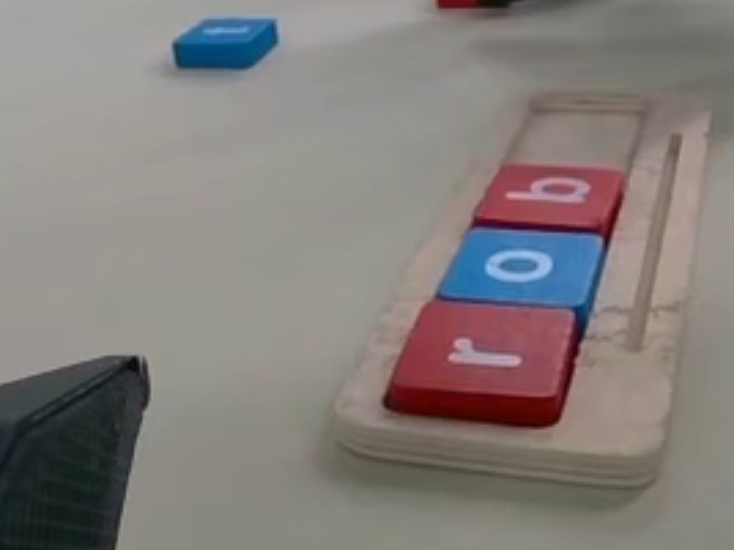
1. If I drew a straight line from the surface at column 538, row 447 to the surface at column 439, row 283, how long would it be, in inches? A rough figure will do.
2
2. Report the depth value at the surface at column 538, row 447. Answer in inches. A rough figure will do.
7
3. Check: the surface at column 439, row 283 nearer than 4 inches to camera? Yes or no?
no
